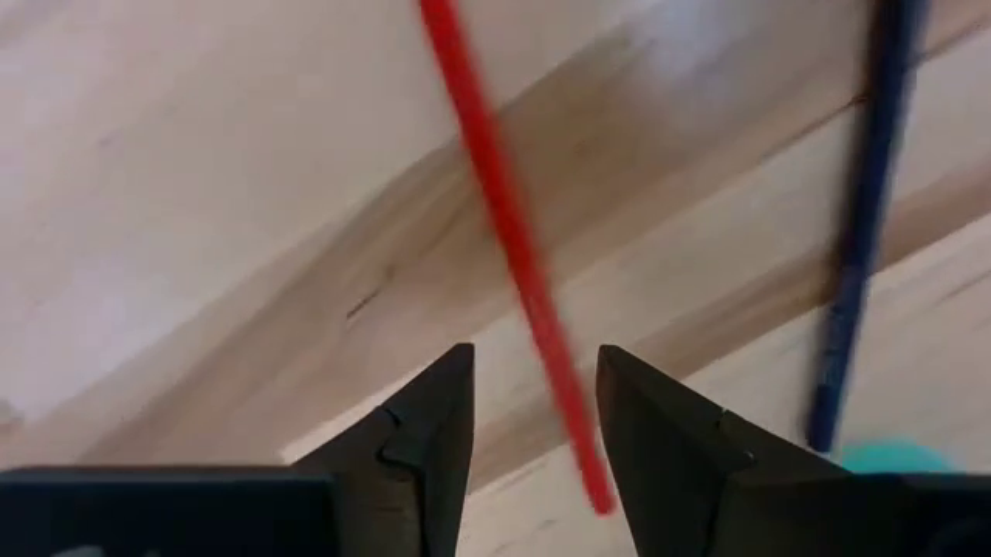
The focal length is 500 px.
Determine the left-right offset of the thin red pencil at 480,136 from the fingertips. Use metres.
Something like 0.014 metres left.
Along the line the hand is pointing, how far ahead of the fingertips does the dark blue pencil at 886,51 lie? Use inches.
0.9 inches along the approach axis.
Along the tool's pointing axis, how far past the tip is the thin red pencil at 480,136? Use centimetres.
About 1.9 centimetres, forward only.
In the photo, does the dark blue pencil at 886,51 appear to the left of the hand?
no
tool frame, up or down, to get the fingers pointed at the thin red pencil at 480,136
Move the gripper up.
